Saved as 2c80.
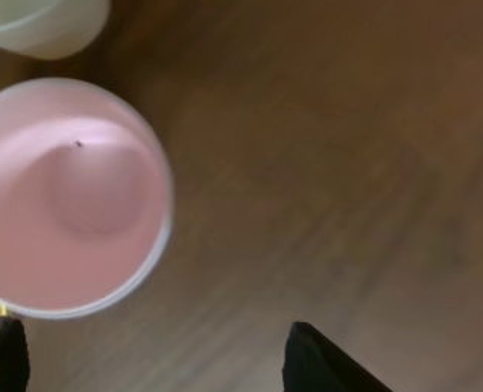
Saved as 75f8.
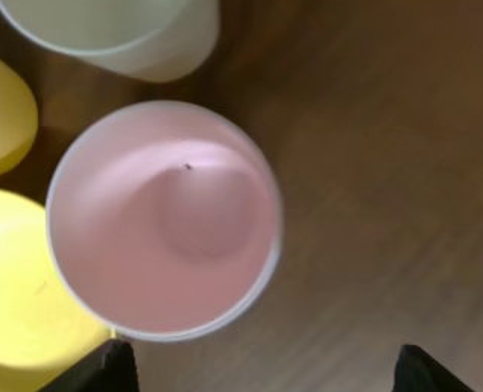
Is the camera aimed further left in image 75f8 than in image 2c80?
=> yes
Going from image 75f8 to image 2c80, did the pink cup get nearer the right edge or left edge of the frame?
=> left edge
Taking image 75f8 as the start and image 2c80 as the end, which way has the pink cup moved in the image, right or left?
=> left
